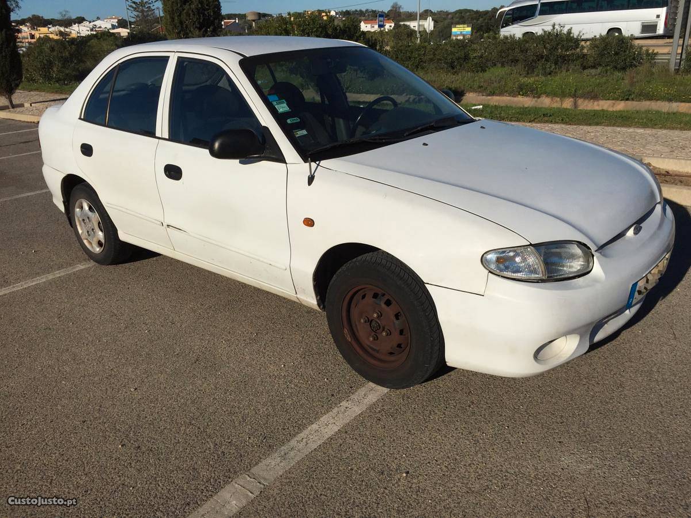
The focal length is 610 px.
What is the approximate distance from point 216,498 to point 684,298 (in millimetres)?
3318

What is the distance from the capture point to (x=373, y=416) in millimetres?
3104

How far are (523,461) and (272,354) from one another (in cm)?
163

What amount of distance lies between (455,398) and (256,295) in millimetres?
1868

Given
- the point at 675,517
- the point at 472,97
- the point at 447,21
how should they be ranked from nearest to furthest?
the point at 675,517 < the point at 472,97 < the point at 447,21

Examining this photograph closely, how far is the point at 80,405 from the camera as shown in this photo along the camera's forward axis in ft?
10.9

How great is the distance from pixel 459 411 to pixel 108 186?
3073 millimetres

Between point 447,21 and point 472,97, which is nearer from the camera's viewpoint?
point 472,97

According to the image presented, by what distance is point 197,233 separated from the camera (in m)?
4.00

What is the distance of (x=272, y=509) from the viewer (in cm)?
254

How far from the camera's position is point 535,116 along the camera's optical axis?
34.8 ft

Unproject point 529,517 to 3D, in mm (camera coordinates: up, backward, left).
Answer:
(-1023, -2428, -727)

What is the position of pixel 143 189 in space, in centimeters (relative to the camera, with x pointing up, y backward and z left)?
(48, -427, 140)

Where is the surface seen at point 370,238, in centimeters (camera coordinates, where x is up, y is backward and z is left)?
(10, -303, -12)

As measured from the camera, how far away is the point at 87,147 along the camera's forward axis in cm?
468

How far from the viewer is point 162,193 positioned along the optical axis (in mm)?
4124

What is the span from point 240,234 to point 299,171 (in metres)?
0.63

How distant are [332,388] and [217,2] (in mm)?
17148

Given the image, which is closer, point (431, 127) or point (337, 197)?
point (337, 197)

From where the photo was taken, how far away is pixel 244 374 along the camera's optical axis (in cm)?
355

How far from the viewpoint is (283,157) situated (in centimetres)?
343

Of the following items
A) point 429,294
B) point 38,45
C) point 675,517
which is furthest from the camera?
point 38,45

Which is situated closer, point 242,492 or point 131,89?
point 242,492
